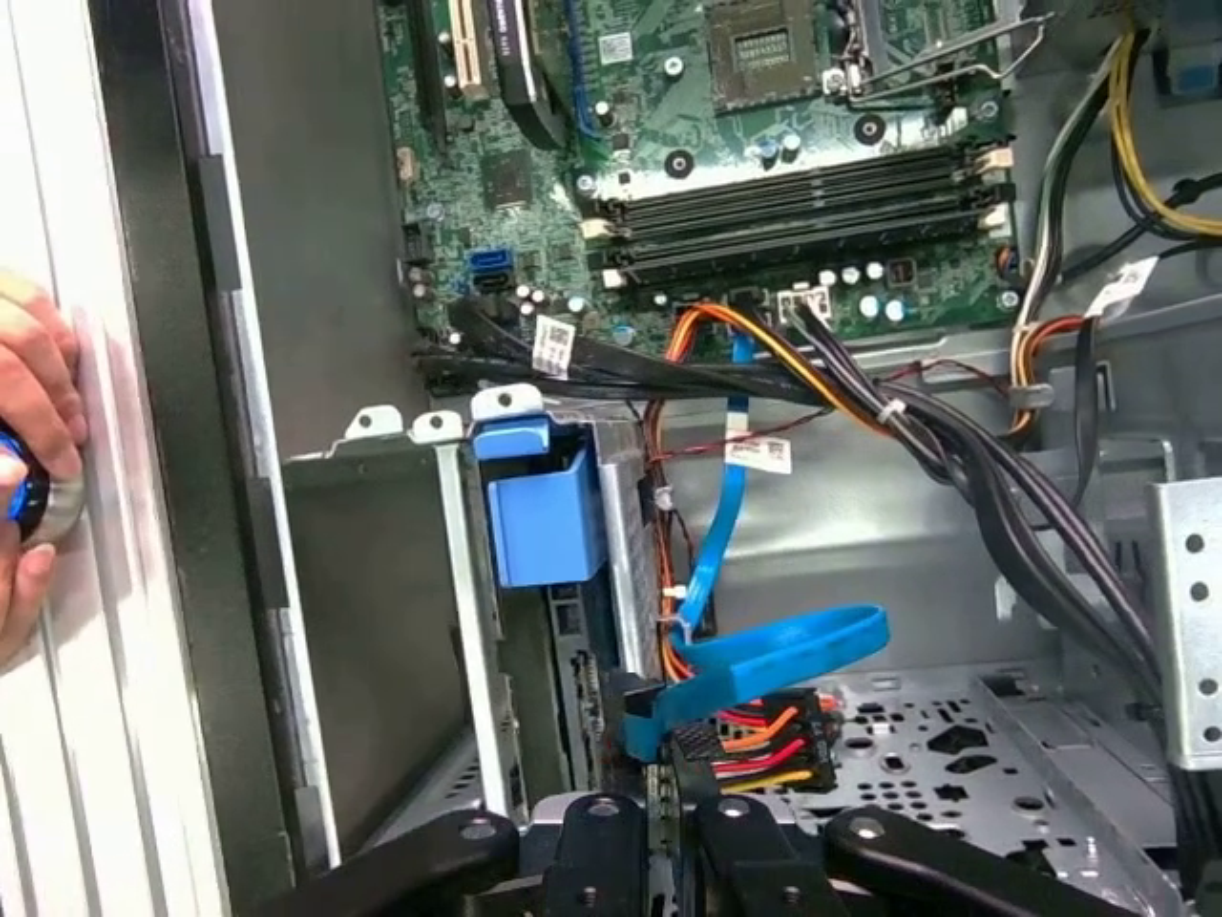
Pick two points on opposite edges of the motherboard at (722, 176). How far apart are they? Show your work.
Real size ≈ 24.4 cm
Endpoints: (400, 176), (1009, 176)
Size in the image = 1009 − 400 = 609 px
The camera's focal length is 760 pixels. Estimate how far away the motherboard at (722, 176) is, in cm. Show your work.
Depth = focal length × real size ÷ size in the image = 760 × 24.4 ÷ 609 = 30.4 cm
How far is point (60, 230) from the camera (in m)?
0.379
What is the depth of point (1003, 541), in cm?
20.6
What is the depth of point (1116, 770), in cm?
23.4
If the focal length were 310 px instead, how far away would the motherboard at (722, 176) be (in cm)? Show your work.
Depth = focal length × real size ÷ size in the image = 310 × 24.4 ÷ 609 = 12.4 cm
